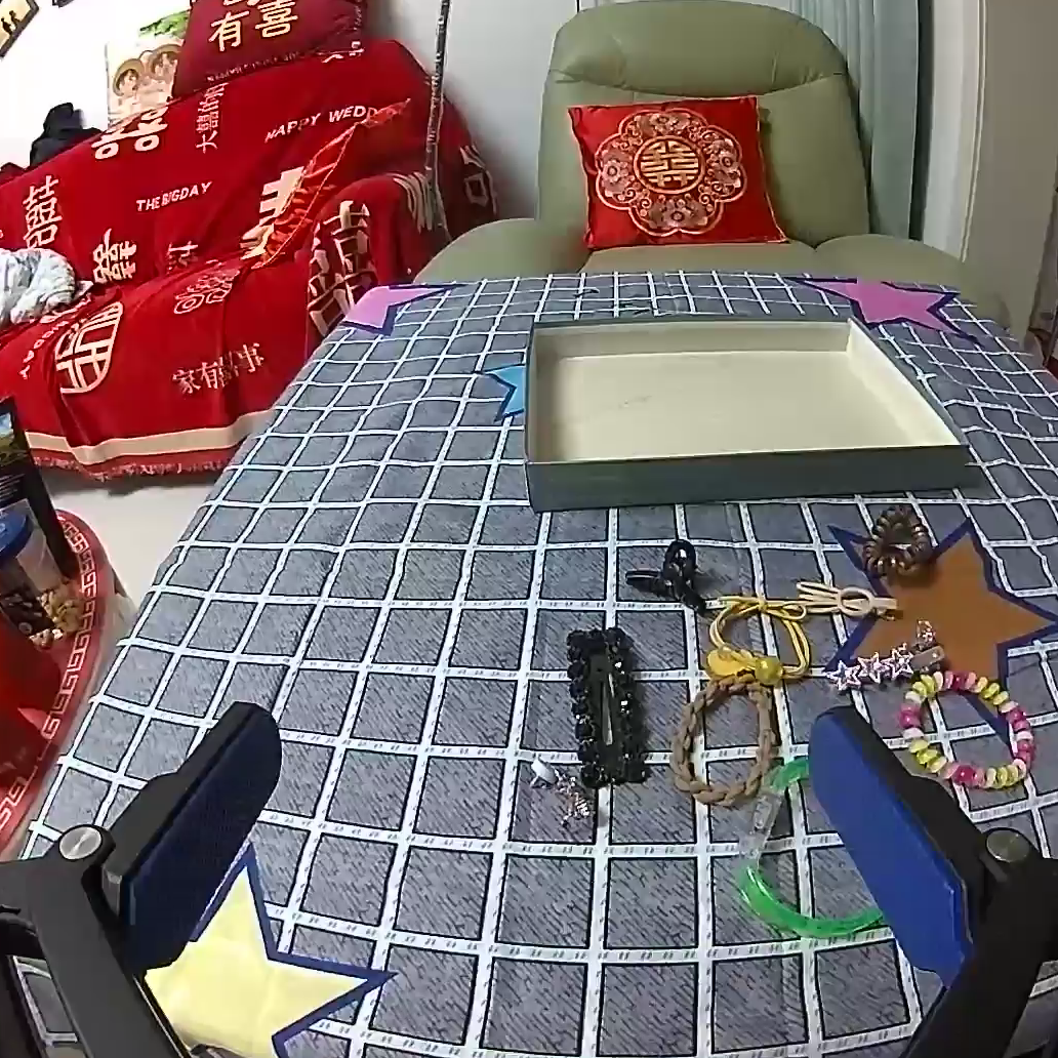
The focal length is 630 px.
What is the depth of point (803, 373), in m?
0.479
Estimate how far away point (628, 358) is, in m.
0.514
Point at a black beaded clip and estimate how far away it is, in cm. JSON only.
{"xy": [609, 721], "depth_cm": 26.3}
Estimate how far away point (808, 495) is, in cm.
36.5
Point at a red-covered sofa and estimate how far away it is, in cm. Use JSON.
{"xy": [176, 257], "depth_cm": 151.2}
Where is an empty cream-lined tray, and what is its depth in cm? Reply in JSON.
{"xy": [740, 483], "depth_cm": 35.8}
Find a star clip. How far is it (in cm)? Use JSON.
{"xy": [873, 673], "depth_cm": 26.0}
